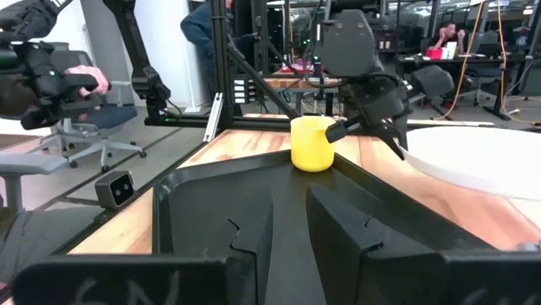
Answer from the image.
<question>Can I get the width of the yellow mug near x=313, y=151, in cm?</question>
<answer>Around 7.4 cm, I'd say.</answer>
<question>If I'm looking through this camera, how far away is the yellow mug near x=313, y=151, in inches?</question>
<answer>The yellow mug near x=313, y=151 sits about 20.0 in away.</answer>
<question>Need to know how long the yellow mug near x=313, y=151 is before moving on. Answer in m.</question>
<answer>It's about 0.112 m long.</answer>
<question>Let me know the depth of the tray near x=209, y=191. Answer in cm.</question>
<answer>Depth: 47.3 cm.</answer>
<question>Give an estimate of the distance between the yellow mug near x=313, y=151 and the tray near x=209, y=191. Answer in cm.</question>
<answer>Roughly 20.0 cm in a straight line.</answer>
